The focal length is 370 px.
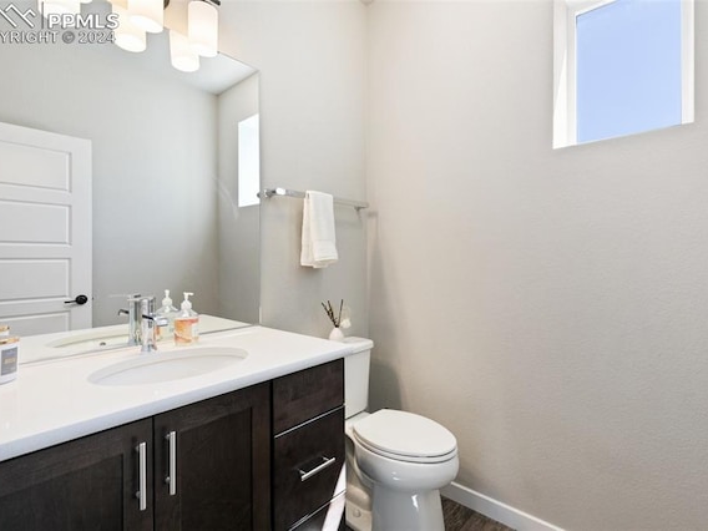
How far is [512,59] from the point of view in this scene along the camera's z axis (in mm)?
1547

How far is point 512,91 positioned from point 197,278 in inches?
58.7

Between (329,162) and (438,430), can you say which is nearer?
(438,430)

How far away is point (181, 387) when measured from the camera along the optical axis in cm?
84

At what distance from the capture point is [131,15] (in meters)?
1.18

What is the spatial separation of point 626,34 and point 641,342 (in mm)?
1159

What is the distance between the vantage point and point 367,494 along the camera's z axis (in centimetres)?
161

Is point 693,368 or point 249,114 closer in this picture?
point 693,368

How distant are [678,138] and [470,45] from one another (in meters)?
0.92

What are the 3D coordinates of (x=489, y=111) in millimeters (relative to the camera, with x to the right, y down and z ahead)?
(596, -677, 1615)

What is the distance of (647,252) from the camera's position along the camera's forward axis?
4.10 ft

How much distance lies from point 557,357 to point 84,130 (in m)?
1.81

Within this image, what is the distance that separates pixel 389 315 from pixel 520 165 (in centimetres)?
98

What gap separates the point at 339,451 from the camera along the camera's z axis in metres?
1.20

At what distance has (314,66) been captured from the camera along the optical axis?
1819mm

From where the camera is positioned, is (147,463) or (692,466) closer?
(147,463)

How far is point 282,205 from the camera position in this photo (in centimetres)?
168

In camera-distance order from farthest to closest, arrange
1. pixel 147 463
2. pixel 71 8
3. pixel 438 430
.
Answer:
pixel 438 430
pixel 71 8
pixel 147 463

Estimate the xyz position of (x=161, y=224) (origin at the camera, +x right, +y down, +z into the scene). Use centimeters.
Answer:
(-67, -14, 130)

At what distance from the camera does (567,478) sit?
1.42 m

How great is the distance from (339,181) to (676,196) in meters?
1.37

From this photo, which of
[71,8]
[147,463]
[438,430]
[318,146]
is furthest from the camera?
[318,146]

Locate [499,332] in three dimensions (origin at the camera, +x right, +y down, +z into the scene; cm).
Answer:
(63, 29, 159)
